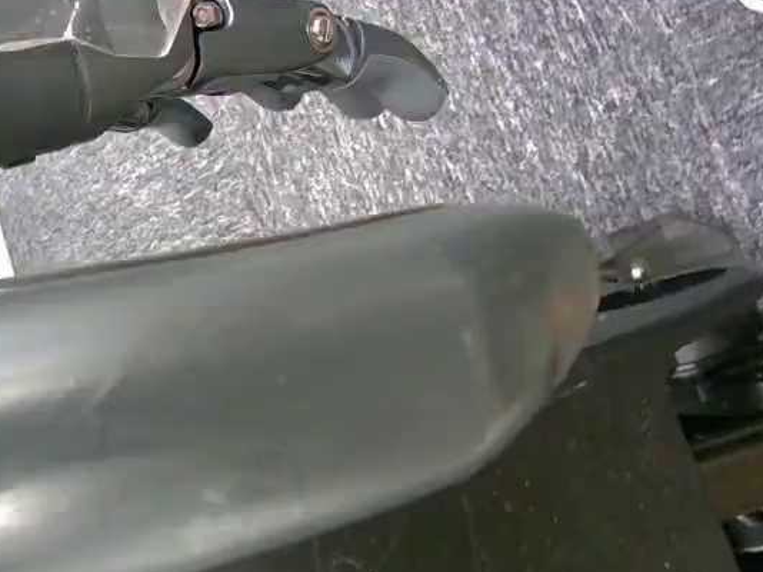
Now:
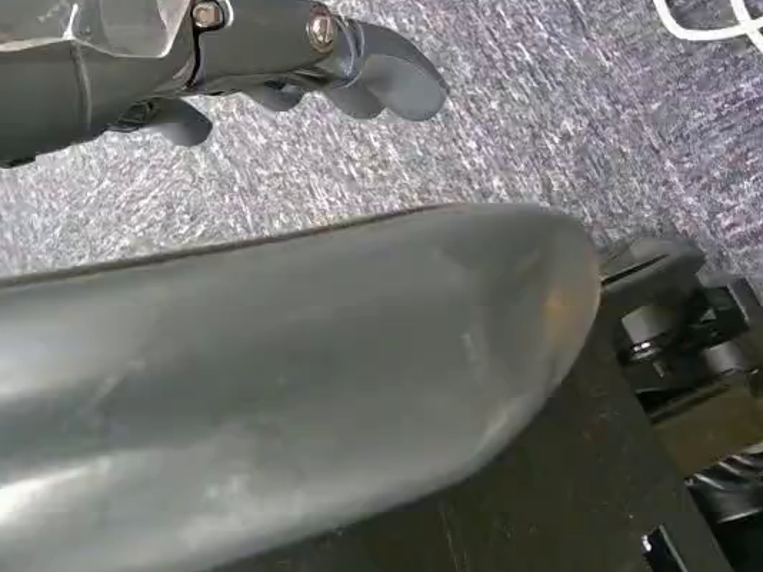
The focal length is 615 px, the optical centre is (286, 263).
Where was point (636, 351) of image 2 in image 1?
[678, 370]
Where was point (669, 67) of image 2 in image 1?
[734, 41]
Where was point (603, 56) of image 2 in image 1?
[663, 22]
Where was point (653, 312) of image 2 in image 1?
[706, 339]
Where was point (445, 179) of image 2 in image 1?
[475, 140]
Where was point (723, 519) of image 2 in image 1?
[745, 550]
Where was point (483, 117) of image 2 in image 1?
[525, 77]
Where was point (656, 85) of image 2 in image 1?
[716, 58]
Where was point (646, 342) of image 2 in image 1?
[690, 363]
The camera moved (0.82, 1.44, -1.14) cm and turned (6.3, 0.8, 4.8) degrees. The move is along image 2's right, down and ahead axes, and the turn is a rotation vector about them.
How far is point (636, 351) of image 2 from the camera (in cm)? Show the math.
In image 1: (678, 370)
Lens distortion: small
Corrected for the turn = (678, 370) rotated by (-6.3, -0.8, -4.8) degrees = (685, 406)
Parallax in y = 406 − 351 = 55 px
Pixels from centre = 406 − 263 = 143 px
Depth = (focal length × move down − pixels from centre × move ahead) ÷ parallax = (615 × 1.44 − 143 × (-1.14)) ÷ 55 = (885.6 − (-163.02)) ÷ 55 = 1048.62 ÷ 55 = 19.1 cm
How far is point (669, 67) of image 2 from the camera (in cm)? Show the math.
In image 1: (734, 41)
Lens distortion: too large to triangulate
Estimated depth ≈ 47.8 cm
